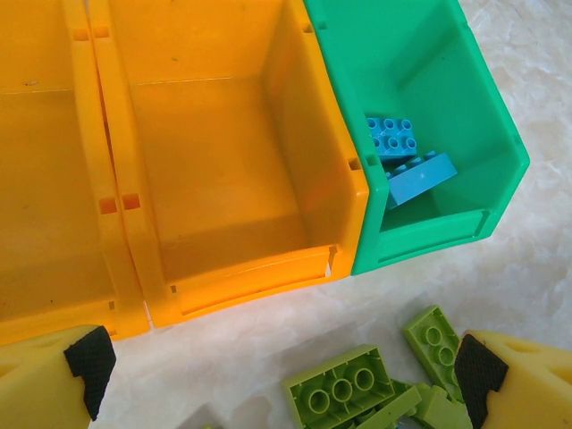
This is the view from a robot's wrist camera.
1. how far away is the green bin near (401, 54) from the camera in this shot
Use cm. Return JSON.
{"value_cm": 29.4}
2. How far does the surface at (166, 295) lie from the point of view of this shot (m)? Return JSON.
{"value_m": 0.176}
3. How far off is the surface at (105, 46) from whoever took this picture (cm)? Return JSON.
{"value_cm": 17.0}
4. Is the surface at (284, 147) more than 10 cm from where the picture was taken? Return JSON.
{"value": true}
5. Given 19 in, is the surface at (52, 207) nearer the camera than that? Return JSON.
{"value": true}
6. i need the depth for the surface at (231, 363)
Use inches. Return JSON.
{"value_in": 8.6}
